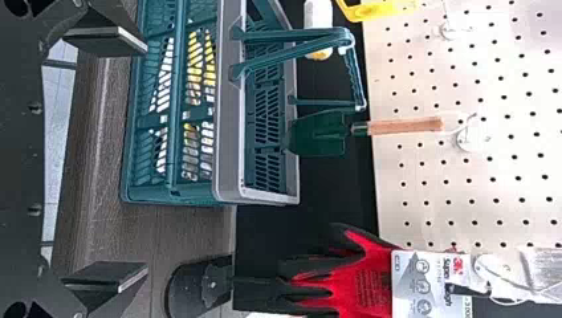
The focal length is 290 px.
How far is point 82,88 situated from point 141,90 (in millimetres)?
63

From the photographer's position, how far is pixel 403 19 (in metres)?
0.49

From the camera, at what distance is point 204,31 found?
377 mm

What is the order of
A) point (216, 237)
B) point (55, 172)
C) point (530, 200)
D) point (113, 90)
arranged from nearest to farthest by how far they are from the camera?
point (113, 90), point (530, 200), point (216, 237), point (55, 172)

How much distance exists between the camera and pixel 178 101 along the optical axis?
0.33 meters

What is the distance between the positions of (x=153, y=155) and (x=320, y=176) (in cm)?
28.0

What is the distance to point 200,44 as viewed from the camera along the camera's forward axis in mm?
380

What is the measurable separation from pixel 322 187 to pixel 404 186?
0.14 metres

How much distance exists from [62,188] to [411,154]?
1.583 ft

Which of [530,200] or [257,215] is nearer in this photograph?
[530,200]

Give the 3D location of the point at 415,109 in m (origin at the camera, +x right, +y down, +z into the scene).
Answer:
(0.213, -0.079, 0.470)

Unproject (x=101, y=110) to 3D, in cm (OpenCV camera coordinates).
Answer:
(-21.7, -5.6, 33.7)

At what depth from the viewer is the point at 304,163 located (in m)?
0.53

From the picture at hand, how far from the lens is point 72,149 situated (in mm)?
332

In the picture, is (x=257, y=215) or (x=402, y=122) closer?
(x=402, y=122)

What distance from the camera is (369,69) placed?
1.640 feet

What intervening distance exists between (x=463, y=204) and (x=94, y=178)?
1.646 feet

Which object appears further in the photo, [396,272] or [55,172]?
[55,172]

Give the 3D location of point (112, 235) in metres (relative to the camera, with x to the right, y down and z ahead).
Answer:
(-0.208, 0.093, 0.343)

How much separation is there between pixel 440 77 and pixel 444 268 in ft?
0.97

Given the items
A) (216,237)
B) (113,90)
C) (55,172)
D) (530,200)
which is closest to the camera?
(113,90)

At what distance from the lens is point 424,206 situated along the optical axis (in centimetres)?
45.1

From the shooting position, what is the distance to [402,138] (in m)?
0.47
